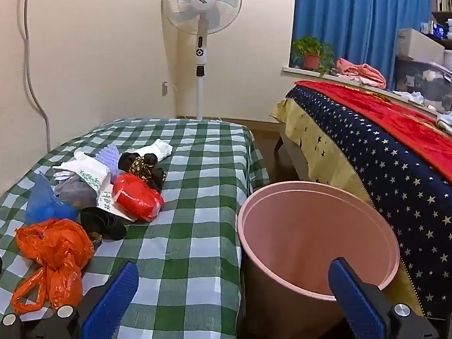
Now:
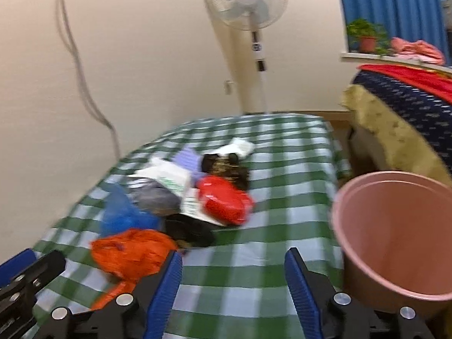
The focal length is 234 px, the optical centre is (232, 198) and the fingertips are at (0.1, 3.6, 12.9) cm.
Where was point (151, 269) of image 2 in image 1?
[65, 255]
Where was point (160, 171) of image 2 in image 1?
[82, 165]
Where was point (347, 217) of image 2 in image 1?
[253, 220]
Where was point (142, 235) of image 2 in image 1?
[59, 224]
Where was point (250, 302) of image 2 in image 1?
[154, 291]
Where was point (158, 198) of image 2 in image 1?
[78, 191]
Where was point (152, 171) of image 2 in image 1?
[75, 165]
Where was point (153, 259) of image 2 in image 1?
[67, 246]
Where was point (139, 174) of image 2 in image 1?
[64, 166]
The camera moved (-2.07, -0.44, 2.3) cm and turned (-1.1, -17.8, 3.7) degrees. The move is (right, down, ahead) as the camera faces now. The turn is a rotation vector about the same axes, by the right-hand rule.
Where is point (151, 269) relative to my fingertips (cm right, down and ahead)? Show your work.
In image 1: (65, 255)
Lens distortion: too large to triangulate
Depth by eye ≈ 19.3 cm
Right of the camera ≈ -7.2 cm
Down from the camera ≈ 6.3 cm
Offset = (right, down, depth) − fingertips = (-7.2, 6.3, 19.3) − (0.1, 3.6, 12.9) = (-7.3, 2.7, 6.4) cm
Is that point where the fingertips would close? no
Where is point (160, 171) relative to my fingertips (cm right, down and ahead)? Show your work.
In image 1: (82, 165)
Lens distortion: too large to triangulate
Depth by eye ≈ 27.4 cm
Right of the camera ≈ -8.8 cm
Down from the camera ≈ -3.3 cm
Offset = (right, down, depth) − fingertips = (-8.8, -3.3, 27.4) − (0.1, 3.6, 12.9) = (-8.9, -6.9, 14.5) cm
Is that point where the fingertips would close? no
